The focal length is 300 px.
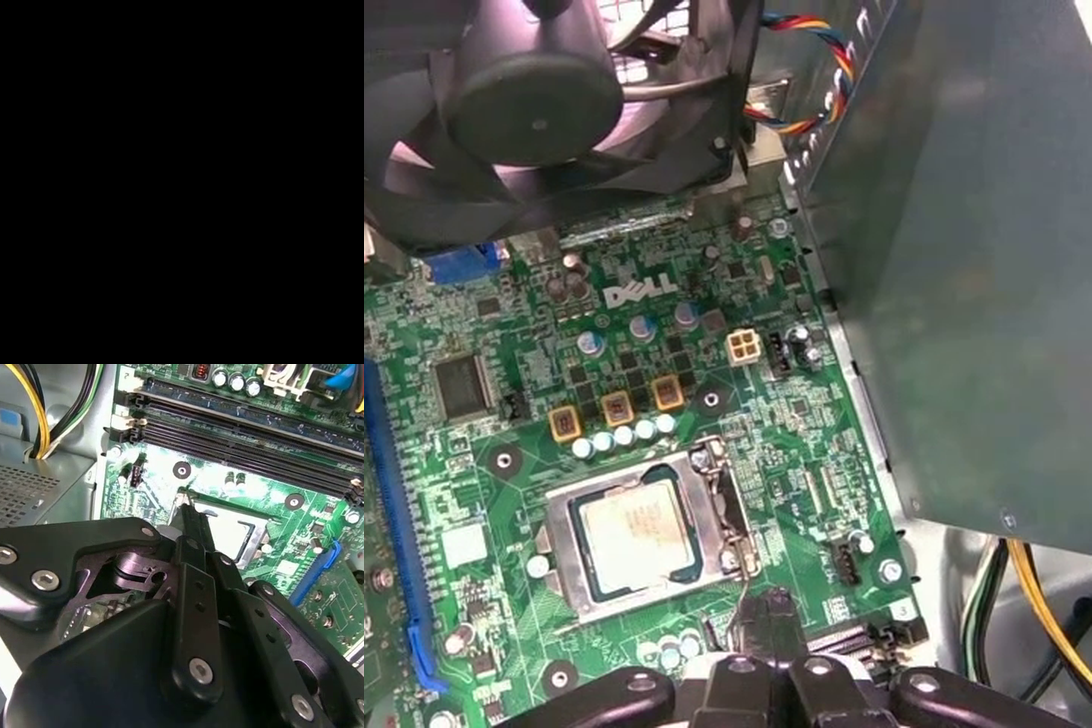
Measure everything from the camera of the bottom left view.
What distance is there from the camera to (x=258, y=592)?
0.386ft

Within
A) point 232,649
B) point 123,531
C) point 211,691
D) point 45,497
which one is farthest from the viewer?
point 45,497

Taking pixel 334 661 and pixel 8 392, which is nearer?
pixel 334 661

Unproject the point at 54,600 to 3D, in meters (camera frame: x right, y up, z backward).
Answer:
(-0.029, -0.012, -0.066)

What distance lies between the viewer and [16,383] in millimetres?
180

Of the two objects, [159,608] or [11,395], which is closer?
[159,608]

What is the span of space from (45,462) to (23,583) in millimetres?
141

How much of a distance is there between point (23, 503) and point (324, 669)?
5.77 inches

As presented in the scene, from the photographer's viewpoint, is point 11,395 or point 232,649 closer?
point 232,649

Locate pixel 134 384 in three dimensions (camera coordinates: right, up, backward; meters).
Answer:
(-0.024, 0.081, -0.148)

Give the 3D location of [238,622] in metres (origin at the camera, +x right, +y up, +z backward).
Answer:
(0.017, -0.023, -0.093)

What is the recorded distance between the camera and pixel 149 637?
0.245 ft

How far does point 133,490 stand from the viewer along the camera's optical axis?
0.672ft

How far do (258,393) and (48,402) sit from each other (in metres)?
0.13

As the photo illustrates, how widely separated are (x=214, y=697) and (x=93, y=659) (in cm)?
2.6

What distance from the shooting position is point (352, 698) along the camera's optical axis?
0.08 metres

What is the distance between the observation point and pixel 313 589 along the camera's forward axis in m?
0.22

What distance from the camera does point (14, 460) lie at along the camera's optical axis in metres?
0.18

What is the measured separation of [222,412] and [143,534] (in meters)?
0.07

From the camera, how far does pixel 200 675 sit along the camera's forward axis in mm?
64

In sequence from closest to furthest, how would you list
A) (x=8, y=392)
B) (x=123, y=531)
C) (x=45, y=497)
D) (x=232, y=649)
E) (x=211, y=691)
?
(x=211, y=691)
(x=232, y=649)
(x=123, y=531)
(x=45, y=497)
(x=8, y=392)

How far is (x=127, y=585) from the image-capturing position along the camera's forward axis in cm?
11.4

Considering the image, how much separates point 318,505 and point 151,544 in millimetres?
134
